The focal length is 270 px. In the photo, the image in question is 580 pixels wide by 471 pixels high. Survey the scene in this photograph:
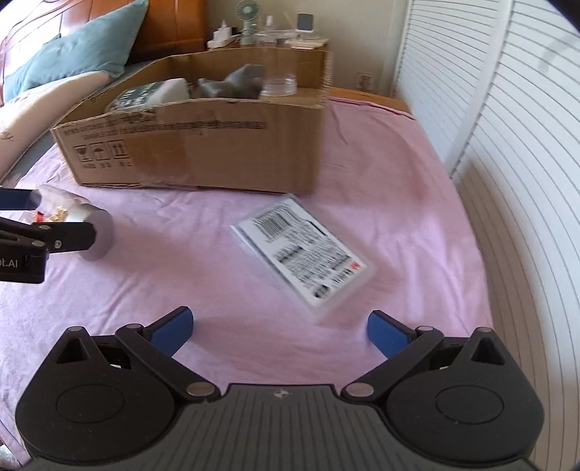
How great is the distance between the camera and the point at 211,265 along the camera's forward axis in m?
0.171

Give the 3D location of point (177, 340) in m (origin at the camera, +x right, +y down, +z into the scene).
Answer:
(-0.046, 0.041, 0.109)

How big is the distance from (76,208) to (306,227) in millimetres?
162

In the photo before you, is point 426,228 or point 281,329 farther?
point 426,228

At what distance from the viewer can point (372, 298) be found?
6.21 inches

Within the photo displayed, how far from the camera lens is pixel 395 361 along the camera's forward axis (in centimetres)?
6.7

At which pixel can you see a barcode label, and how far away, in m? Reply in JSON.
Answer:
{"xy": [303, 255], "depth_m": 0.167}

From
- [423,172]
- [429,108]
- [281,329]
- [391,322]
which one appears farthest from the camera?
[429,108]

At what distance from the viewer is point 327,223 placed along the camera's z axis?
0.194m

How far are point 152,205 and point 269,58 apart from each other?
269 millimetres

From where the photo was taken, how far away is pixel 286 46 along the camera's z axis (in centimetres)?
80.6

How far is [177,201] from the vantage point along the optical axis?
0.207 metres

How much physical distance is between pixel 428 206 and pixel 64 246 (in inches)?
10.51

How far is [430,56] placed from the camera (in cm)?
60.9

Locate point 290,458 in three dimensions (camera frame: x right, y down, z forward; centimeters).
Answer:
(0.2, 3.7, 3.7)

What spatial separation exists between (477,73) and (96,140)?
0.695 metres

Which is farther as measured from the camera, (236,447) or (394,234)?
(394,234)

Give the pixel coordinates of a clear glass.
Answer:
(277, 78)

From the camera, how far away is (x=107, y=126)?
0.542 feet
